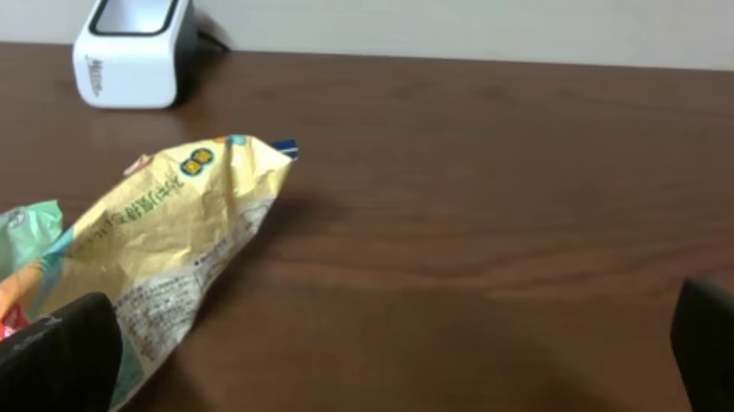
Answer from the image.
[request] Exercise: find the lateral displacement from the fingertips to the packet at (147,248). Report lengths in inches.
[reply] Approximately 4.5 in to the left.
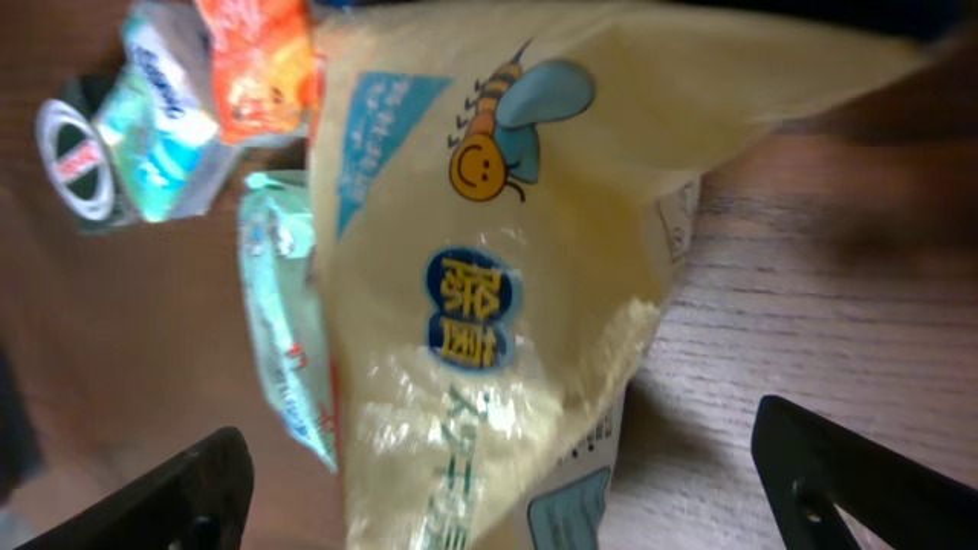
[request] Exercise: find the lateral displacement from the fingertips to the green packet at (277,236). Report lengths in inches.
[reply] Approximately 2.5 in to the left.
